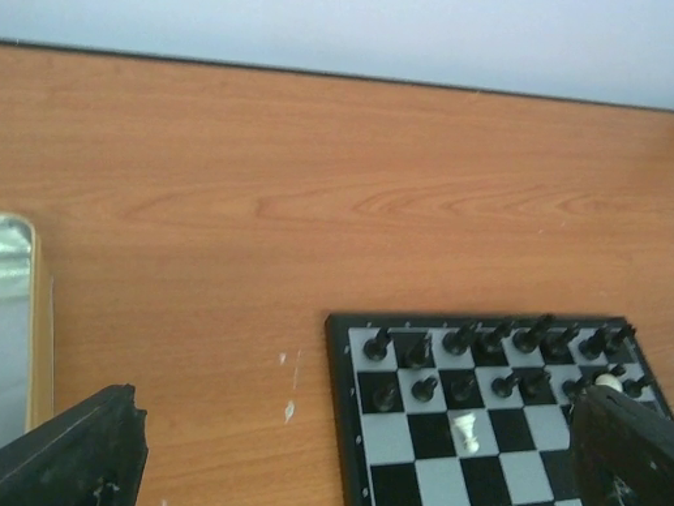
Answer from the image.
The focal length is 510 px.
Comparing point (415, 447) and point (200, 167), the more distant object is point (200, 167).
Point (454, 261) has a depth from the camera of 47.0 cm.
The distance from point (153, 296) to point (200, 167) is 13.8 cm.
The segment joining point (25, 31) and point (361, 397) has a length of 50.0 cm.
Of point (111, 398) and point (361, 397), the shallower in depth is point (111, 398).
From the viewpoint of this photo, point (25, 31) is 52.2 cm away.
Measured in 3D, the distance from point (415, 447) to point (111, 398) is 28.7 cm.
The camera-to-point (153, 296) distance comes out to 37.9 cm.
